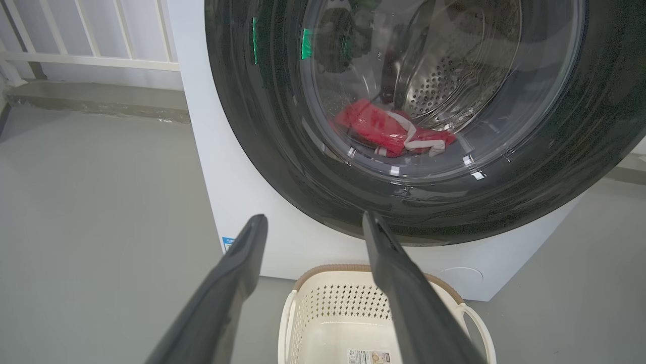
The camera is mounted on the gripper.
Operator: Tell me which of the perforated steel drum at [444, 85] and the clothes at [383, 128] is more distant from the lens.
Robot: clothes
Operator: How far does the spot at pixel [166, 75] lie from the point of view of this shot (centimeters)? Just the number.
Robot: 106.4
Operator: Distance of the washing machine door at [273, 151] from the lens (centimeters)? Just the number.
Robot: 30.2
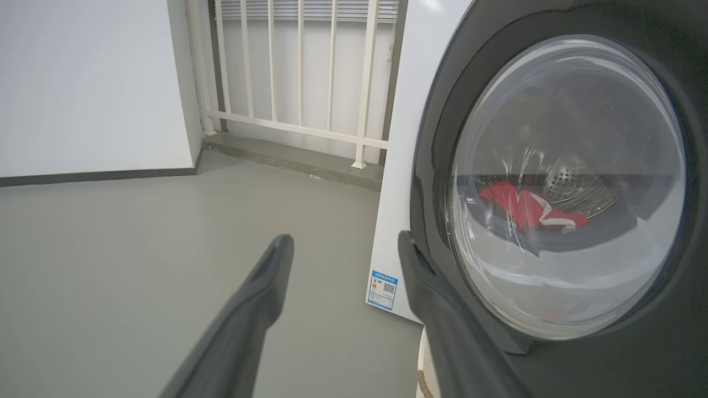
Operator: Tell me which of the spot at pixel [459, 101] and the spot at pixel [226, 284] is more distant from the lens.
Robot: spot at pixel [226, 284]
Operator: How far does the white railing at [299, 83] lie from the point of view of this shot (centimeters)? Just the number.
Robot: 125.2
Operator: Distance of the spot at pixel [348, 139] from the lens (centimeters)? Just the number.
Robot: 127.8
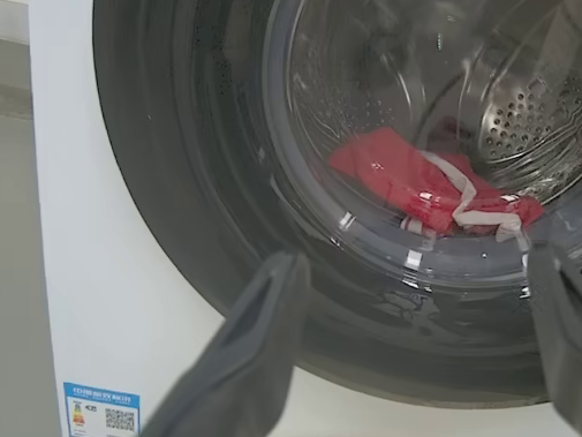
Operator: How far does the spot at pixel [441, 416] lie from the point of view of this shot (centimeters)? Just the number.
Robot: 50.2
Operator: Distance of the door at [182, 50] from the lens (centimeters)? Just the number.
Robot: 34.9
